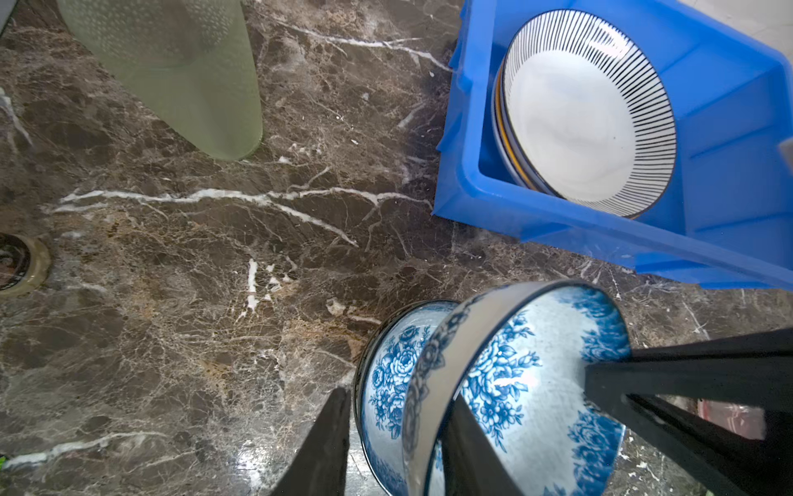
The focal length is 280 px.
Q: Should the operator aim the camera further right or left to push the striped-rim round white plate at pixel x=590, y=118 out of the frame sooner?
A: left
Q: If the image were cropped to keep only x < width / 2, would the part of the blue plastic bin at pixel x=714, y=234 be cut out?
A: yes
